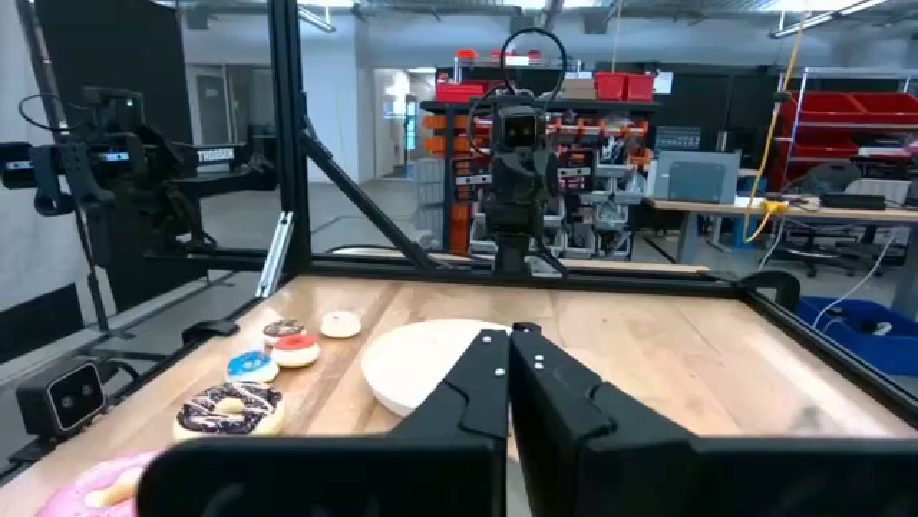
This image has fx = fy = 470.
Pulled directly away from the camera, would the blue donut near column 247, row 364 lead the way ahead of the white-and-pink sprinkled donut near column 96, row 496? Yes
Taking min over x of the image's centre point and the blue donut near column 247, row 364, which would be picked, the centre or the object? The object
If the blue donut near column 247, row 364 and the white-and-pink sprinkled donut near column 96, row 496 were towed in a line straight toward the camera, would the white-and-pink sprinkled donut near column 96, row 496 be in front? Yes
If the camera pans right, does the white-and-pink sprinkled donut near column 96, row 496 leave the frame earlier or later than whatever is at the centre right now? Earlier
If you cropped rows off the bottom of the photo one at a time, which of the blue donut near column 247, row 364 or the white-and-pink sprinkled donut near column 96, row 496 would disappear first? The white-and-pink sprinkled donut
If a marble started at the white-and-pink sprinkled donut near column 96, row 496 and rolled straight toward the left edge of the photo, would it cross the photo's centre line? No
